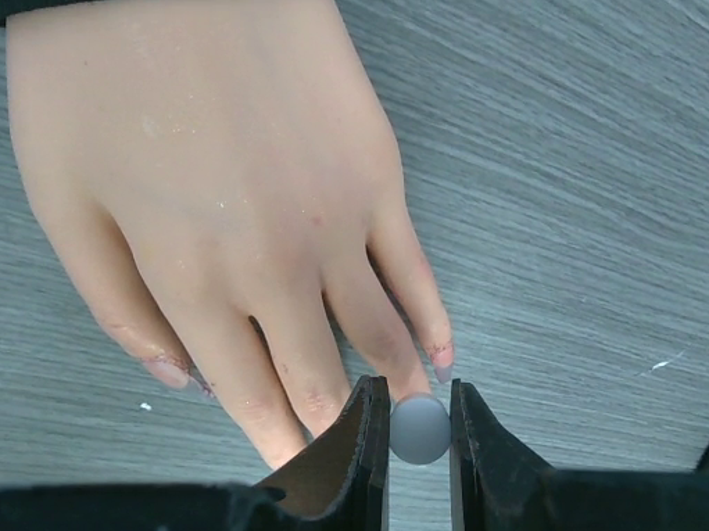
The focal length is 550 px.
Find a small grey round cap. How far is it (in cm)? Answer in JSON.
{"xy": [421, 419], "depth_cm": 12.7}
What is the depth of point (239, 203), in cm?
11.9
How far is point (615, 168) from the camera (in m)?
0.186
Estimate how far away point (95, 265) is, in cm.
13.0
